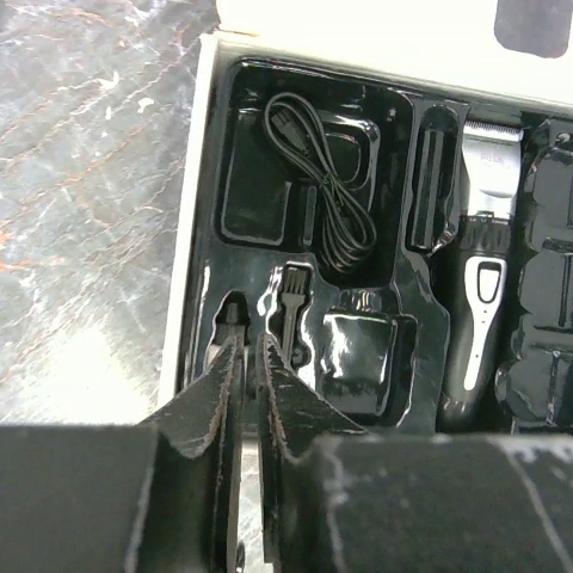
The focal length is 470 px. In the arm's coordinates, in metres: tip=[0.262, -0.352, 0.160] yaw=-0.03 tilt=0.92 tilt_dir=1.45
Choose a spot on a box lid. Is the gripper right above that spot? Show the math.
Box lid: pixel (445, 44)
Going straight down, the gripper lands at: (231, 330)
Offset right in the image ≈ 0.112 m
Offset up in the image ≈ 0.149 m
Image right, in the arm's axes = (cos(yaw), sin(yaw)) = (cos(-0.03), sin(-0.03)) = (1.000, -0.030)
Image up, in the arm's axes = (-sin(yaw), cos(yaw)) = (0.030, 1.000)
Move = offset right × image right + offset up × image up = 0.112 × (1.000, -0.030) + 0.149 × (0.030, 1.000) = (0.116, 0.146) m
Goal = tip + move = (0.262, -0.352) + (0.116, 0.146) = (0.378, -0.206) m
Length of the move = √(0.116² + 0.146²) = 0.186 m
Lined up (within 0.02 m)? 0.186 ≥ 0.02, so no
